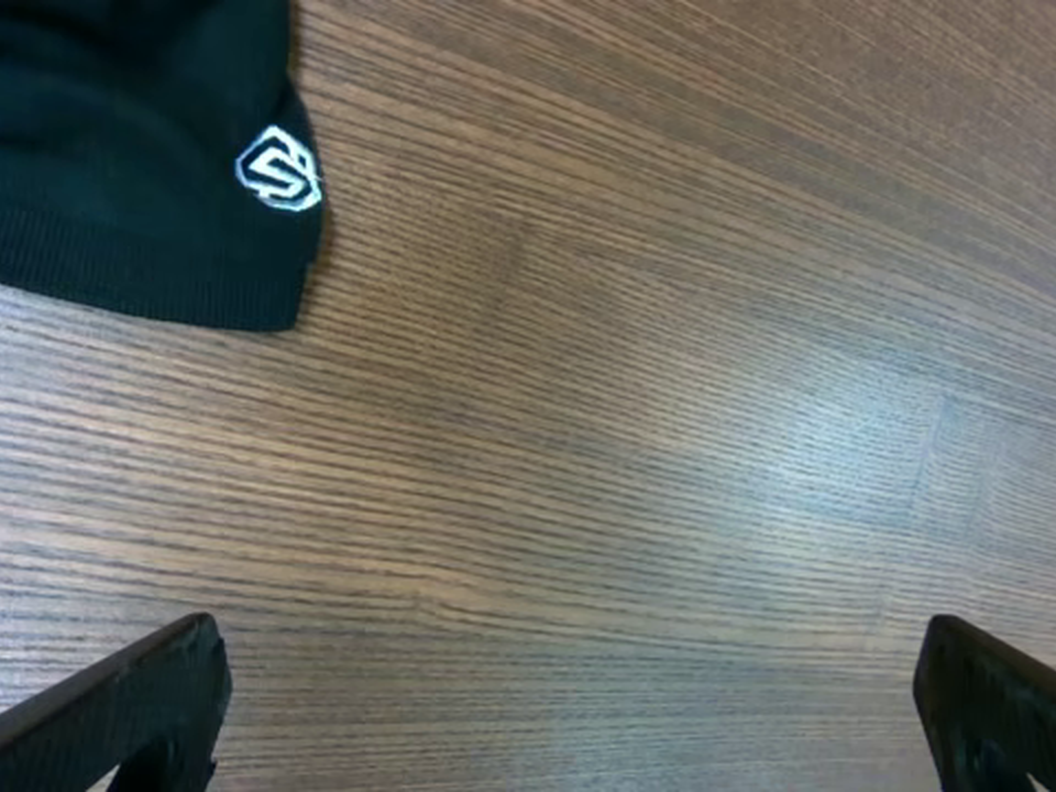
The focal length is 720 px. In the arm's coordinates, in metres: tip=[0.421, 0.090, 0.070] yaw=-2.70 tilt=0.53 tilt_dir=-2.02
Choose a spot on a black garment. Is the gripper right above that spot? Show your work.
Black garment: pixel (95, 161)
Going straight down, the gripper lands at: (426, 496)
Error right in the picture ≈ -0.061 m
Error up in the picture ≈ 0.071 m
Picture right, in the arm's axes = (cos(yaw), sin(yaw)) = (cos(-2.70), sin(-2.70)) = (-0.904, -0.427)
Picture up, in the arm's axes = (-sin(yaw), cos(yaw)) = (0.427, -0.904)
Move = error right × picture right + error up × picture up = -0.061 × (-0.904, -0.427) + 0.071 × (0.427, -0.904) = (0.085, -0.038) m
New position = tip + move = (0.421, 0.090) + (0.085, -0.038) = (0.506, 0.052) m
Length of the move = √(0.085² + (-0.038)²) = 0.093 m
Lined up (within 0.02 m)? 0.093 ≥ 0.02, so no
